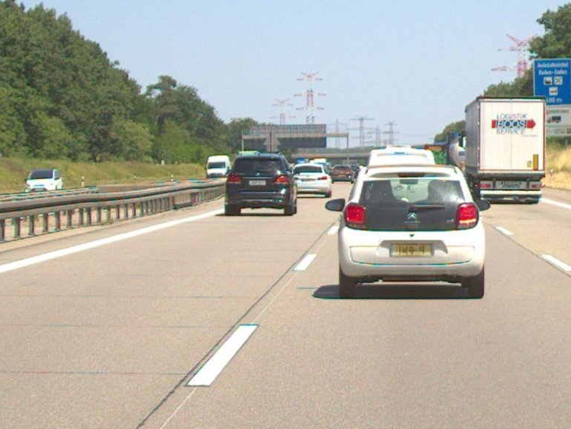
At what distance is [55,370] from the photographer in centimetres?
1845

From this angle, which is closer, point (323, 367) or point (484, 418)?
point (484, 418)

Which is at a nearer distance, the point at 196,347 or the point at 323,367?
the point at 323,367

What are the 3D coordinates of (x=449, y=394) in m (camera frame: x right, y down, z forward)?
(1.08, 1.18, 16.71)

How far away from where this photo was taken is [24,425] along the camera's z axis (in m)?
14.7

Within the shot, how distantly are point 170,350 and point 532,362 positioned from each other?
2.98 m

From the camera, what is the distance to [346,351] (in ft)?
66.7

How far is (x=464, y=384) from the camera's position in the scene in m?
17.5

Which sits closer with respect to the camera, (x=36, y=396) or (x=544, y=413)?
(x=544, y=413)

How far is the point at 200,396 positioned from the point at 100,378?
1.37 metres

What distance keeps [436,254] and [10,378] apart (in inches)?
351

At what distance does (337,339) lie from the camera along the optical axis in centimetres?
2160

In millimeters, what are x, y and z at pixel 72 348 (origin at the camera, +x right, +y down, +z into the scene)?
(-1695, 1057, 20251)

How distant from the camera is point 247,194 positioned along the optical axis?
6876 centimetres

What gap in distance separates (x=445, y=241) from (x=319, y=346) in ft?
17.7

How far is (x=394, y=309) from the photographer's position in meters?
26.2

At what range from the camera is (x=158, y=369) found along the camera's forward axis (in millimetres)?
18516

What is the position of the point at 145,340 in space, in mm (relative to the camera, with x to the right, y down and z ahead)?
(-1177, 1051, 21380)

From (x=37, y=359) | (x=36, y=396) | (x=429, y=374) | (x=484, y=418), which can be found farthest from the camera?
(x=37, y=359)

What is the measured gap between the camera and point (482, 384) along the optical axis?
1746 centimetres

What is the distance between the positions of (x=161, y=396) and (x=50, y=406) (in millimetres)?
949

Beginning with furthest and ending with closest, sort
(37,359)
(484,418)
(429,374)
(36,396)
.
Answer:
(37,359) > (429,374) > (36,396) > (484,418)

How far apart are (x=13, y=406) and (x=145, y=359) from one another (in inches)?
147
